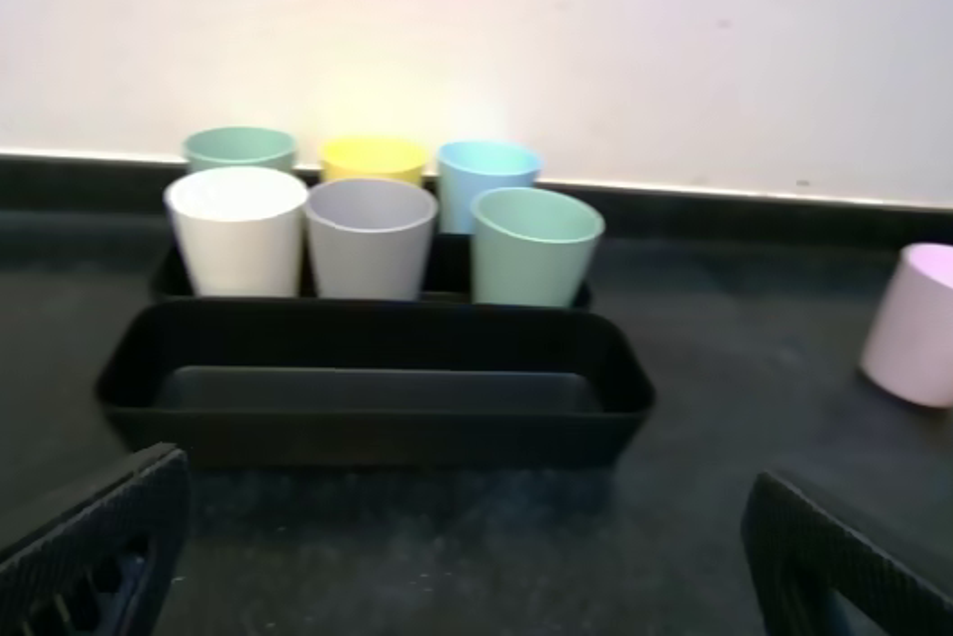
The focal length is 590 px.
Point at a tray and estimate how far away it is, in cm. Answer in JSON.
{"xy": [292, 382], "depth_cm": 33.1}
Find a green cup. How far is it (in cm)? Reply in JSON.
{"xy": [516, 242], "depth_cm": 32.6}
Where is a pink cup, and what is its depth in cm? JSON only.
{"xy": [948, 332], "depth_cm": 35.2}
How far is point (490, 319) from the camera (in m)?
0.333
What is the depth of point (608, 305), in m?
0.438
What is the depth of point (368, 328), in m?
0.332
